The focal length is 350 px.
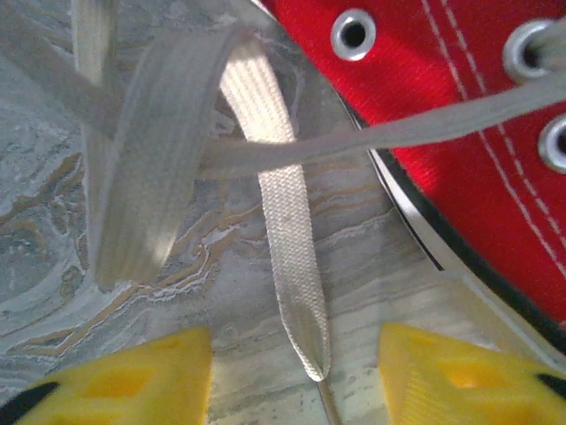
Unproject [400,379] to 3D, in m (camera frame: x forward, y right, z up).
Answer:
(0.077, 0.025, -0.037)

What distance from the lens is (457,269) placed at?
0.07 m

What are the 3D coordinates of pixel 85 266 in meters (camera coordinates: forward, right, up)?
(0.102, -0.060, -0.016)

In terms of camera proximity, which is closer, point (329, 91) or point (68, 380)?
point (68, 380)

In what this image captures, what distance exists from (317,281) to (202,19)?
84 millimetres

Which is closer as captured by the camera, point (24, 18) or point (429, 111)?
point (429, 111)

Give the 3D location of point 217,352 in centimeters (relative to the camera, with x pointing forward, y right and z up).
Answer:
(9.8, -2.0, -4.0)

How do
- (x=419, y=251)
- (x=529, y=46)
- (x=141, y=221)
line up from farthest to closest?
(x=419, y=251) → (x=141, y=221) → (x=529, y=46)

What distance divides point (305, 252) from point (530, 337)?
0.176 ft

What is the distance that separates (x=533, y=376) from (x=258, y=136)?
0.264 feet

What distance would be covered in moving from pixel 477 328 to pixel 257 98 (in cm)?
8.5

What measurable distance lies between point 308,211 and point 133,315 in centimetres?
5.9

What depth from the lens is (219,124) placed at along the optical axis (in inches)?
4.00

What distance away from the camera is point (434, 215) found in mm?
66

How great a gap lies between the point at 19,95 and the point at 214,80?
8.1 centimetres

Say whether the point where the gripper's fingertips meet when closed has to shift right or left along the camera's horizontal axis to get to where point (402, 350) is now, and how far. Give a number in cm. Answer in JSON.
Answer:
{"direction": "right", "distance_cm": 2.4}

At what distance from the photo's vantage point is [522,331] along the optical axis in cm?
6.4

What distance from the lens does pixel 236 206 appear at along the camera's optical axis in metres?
0.10

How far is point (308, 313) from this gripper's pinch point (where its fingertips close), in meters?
0.009

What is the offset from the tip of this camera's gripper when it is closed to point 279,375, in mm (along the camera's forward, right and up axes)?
(3, -3, -10)

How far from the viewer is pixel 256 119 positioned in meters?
0.10

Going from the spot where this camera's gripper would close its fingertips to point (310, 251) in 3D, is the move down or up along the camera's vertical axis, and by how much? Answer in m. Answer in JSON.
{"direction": "up", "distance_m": 0.024}

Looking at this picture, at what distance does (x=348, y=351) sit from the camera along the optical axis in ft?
0.31

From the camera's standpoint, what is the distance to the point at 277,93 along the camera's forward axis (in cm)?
9.4

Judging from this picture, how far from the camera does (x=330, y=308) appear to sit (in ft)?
0.32

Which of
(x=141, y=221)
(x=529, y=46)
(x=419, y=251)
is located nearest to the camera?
(x=529, y=46)
